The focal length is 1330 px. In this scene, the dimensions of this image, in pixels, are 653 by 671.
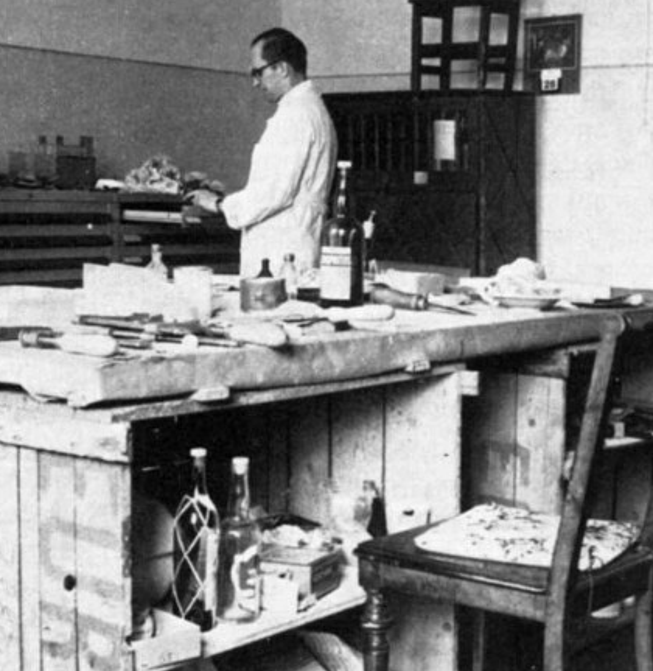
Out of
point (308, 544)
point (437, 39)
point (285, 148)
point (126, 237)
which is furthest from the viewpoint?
point (437, 39)

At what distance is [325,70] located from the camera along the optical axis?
760cm

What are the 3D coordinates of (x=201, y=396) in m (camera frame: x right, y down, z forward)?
(-0.23, 0.11, 2.40)

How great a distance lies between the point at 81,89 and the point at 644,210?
2.85m

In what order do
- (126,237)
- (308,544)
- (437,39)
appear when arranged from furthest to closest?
(437,39) → (126,237) → (308,544)

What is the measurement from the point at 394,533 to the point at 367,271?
1.14 m

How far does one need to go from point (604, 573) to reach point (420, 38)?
4.62 metres

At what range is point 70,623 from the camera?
2.35 meters

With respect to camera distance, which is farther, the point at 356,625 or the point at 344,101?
the point at 344,101

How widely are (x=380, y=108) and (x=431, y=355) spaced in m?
3.82

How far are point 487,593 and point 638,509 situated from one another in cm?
171

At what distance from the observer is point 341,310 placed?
119 inches

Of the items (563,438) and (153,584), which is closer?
(153,584)

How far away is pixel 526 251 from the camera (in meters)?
6.69

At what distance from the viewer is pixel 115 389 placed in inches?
88.7

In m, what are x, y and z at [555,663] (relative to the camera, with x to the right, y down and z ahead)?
(0.41, 0.59, 2.39)

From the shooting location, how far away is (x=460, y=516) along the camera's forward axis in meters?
2.77

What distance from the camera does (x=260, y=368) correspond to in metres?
2.51

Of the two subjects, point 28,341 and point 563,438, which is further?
point 563,438

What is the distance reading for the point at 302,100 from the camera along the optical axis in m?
4.63

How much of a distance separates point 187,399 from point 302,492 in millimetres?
913

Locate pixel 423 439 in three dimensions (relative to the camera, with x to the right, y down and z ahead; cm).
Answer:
(22, 24, 304)

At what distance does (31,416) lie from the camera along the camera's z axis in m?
2.35
